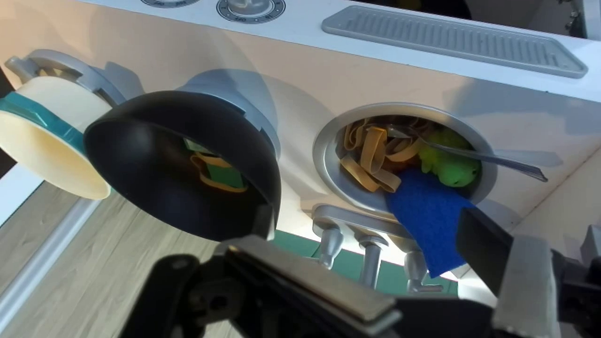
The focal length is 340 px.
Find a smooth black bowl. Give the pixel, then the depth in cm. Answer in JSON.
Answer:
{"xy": [155, 174], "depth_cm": 33.4}

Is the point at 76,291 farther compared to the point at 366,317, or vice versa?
the point at 76,291

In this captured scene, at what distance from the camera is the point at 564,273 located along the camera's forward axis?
0.108 metres

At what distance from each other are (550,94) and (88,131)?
326 millimetres

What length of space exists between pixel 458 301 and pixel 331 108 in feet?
0.706

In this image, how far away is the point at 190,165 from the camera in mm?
346

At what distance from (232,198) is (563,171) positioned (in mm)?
293

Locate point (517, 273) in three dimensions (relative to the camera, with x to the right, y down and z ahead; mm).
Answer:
(61, 29, 97)

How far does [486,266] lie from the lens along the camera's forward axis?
0.135 m

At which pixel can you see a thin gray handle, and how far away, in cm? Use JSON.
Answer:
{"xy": [498, 159], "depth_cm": 27.2}

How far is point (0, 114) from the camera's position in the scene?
0.298 metres

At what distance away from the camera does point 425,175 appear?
34.0 cm

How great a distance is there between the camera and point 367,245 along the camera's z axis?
0.406 metres

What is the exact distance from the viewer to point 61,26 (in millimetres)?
310

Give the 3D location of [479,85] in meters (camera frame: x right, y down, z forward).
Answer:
(0.122, -0.059, 0.237)

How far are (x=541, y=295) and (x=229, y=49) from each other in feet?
0.845

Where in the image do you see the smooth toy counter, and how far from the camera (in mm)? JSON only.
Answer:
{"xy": [300, 61], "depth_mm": 265}

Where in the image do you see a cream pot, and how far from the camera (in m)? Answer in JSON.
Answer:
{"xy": [57, 159], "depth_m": 0.351}

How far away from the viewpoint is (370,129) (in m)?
0.331

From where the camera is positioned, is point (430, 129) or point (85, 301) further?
point (85, 301)

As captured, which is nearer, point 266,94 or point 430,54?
point 430,54
